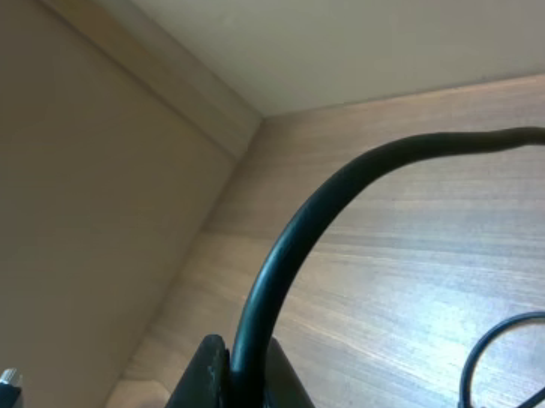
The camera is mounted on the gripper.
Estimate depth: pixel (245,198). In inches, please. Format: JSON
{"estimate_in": 36.1}
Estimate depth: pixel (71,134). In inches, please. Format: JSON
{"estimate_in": 32.6}
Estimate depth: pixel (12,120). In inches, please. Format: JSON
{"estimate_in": 30.5}
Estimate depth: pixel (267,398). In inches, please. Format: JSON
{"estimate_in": 2.7}
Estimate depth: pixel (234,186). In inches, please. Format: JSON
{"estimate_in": 38.2}
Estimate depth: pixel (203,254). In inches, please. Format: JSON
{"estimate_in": 36.1}
